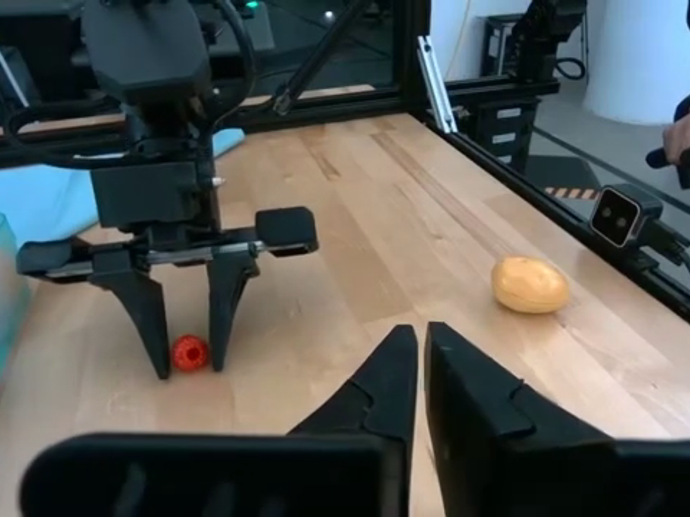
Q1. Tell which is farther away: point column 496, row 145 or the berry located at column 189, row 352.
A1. Point column 496, row 145.

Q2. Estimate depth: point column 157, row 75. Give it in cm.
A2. 25.4 cm.

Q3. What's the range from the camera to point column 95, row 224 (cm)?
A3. 49.3 cm.

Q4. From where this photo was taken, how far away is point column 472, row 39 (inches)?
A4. 137.1 in.

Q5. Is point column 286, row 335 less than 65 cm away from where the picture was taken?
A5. Yes.

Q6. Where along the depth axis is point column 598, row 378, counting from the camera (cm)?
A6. 29.4 cm.

